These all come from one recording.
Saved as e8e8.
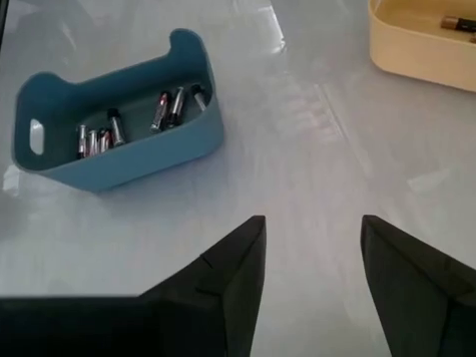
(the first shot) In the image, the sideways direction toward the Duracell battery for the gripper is right.
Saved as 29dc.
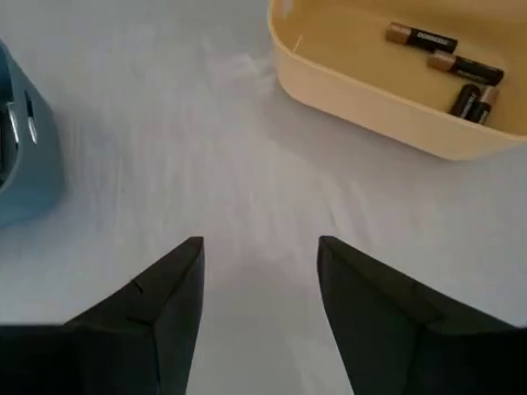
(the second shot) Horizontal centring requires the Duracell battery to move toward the left.
